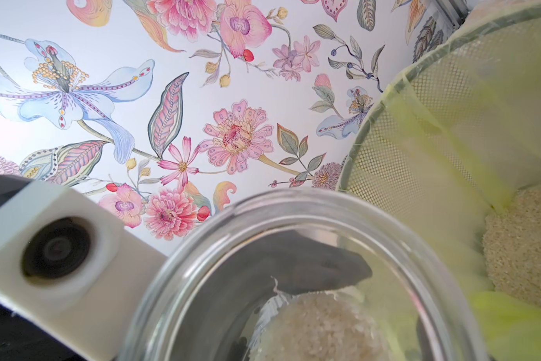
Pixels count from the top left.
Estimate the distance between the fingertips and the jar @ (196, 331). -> around 3.8 cm
